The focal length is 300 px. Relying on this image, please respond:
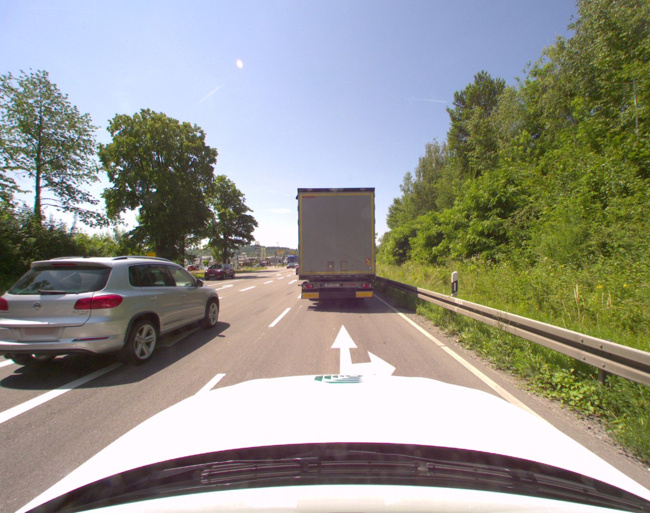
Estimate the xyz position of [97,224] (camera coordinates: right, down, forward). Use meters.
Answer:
(-18.69, -2.58, 25.26)

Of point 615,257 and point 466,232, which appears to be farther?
point 466,232

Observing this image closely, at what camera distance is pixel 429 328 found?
6748mm

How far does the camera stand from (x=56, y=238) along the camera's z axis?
79.8 ft

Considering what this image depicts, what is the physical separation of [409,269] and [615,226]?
48.6ft

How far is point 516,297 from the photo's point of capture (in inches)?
333

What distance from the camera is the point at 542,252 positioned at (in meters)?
10.0

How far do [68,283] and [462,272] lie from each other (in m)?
12.8

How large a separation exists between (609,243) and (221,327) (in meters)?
10.0

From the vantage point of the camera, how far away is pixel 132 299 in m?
4.58

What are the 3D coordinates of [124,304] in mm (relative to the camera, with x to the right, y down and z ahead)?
(-2876, 683, 4362)

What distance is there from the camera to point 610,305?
5.71 m

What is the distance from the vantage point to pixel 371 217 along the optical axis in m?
9.77

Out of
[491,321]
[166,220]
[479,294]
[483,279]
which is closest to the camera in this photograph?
[491,321]

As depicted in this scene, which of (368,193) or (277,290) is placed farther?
(277,290)

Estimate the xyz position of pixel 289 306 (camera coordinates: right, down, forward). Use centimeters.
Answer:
(-124, 178, 1072)

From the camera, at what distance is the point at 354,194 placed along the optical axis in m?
9.80

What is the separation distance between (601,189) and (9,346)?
47.3 feet

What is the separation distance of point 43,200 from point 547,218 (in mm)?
34470

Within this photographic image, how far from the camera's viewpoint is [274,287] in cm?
1884

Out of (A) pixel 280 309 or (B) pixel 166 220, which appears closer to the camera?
(A) pixel 280 309

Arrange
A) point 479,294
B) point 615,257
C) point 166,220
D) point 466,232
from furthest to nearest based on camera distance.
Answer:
point 166,220 > point 466,232 > point 479,294 > point 615,257

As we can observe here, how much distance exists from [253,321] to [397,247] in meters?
23.0
